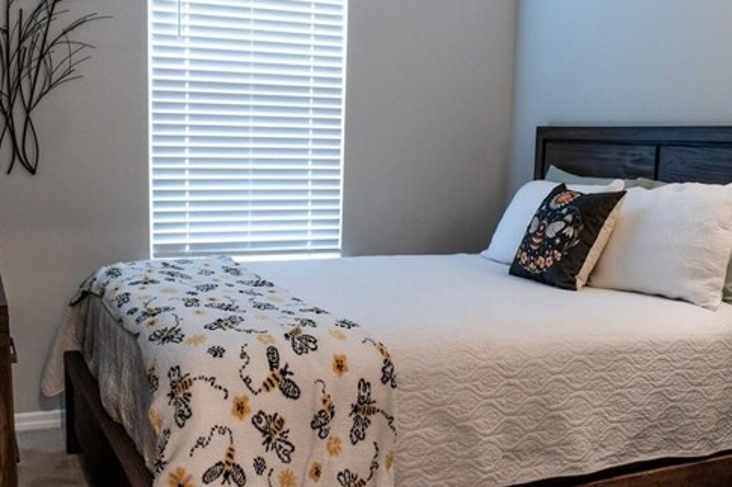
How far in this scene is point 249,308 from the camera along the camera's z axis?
240 centimetres

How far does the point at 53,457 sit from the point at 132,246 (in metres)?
0.92

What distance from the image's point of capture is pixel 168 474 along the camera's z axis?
1877mm

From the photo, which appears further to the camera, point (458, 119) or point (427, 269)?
point (458, 119)

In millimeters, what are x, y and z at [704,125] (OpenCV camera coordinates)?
(1241, -432, 3181)

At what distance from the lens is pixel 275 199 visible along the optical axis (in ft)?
12.9

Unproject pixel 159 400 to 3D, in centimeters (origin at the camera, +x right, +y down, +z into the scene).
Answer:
(-47, 36, 196)

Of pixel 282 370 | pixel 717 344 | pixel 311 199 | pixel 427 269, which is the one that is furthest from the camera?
pixel 311 199

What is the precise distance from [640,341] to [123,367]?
148cm

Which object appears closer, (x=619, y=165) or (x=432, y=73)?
(x=619, y=165)

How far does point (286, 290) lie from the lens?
110 inches

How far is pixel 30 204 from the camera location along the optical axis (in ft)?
11.4

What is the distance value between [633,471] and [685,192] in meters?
0.96

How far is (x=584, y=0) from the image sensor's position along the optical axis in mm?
3824

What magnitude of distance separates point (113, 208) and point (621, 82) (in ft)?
7.17

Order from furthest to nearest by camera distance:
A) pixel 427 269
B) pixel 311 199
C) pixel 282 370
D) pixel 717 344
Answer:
pixel 311 199, pixel 427 269, pixel 717 344, pixel 282 370

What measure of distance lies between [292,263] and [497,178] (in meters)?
1.46

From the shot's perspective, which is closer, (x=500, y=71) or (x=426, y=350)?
(x=426, y=350)

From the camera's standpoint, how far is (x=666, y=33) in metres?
3.40

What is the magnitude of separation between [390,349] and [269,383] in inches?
14.2

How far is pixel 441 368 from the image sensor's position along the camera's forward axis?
2.23 meters

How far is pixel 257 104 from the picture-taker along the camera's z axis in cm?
384

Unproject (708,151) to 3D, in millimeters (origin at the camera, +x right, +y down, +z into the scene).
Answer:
(1224, -329, 3094)
